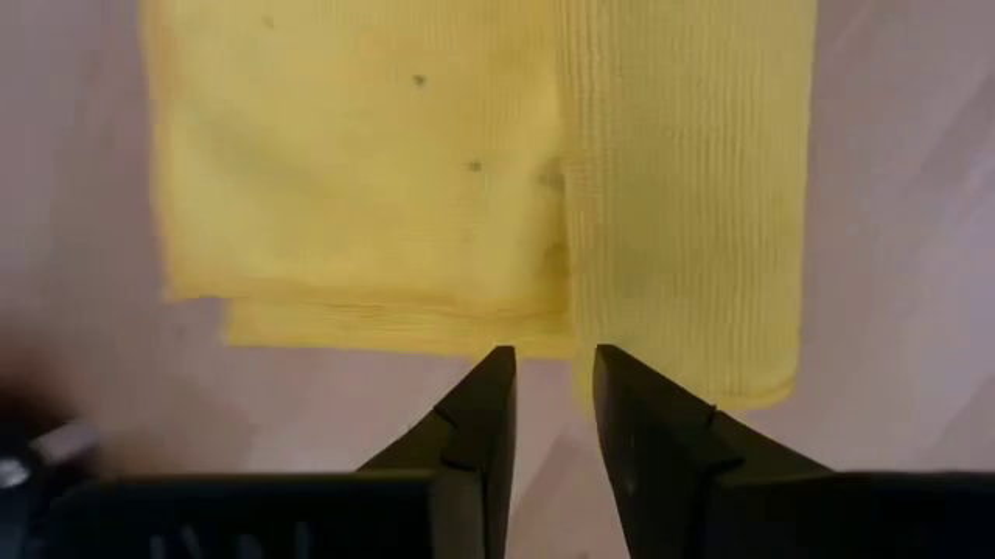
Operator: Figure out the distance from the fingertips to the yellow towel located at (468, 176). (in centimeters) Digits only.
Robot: 5.2
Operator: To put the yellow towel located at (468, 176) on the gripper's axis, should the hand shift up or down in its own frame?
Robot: up
